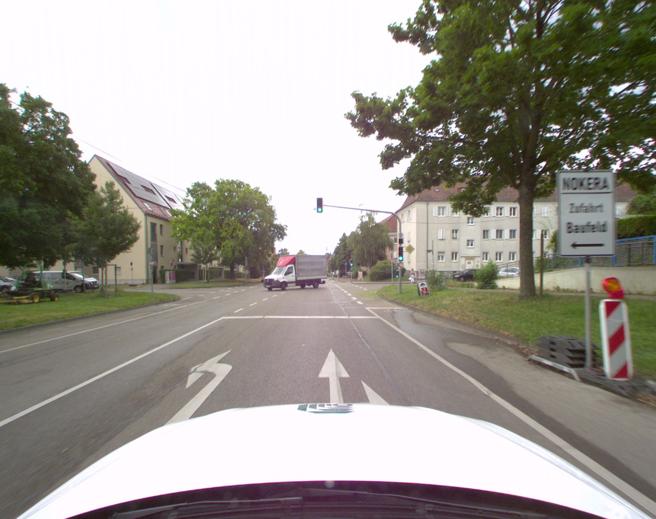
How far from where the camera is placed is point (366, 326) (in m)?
9.90

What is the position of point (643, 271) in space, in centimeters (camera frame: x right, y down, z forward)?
(1085, 41, 1184)

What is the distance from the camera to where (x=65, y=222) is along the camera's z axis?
860 inches

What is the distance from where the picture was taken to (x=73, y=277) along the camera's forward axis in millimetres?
28375

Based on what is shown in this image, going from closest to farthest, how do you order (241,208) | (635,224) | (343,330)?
(343,330), (635,224), (241,208)

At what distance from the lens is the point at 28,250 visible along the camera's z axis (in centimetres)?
2298

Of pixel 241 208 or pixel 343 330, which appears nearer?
pixel 343 330

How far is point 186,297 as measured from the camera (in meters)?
23.0

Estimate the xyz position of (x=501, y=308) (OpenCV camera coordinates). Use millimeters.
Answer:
(5123, 1450, 10047)

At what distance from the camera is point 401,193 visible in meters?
11.7

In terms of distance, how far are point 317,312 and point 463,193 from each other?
7.50 meters

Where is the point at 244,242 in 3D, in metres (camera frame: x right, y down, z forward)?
(-11.17, -2.26, 44.97)

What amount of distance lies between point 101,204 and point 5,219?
21.6 ft

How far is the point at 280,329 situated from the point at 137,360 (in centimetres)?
402

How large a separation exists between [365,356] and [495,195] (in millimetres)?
10186

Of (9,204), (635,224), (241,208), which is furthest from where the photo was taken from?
(241,208)

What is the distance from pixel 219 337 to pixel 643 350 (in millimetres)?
8087

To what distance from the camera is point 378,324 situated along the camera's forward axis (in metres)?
10.3

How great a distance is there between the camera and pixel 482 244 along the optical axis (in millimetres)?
44696

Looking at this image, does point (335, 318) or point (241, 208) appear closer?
point (335, 318)

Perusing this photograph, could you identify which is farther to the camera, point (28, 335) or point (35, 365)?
point (28, 335)

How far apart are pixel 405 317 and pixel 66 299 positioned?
17925 mm

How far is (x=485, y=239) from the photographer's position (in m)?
44.6
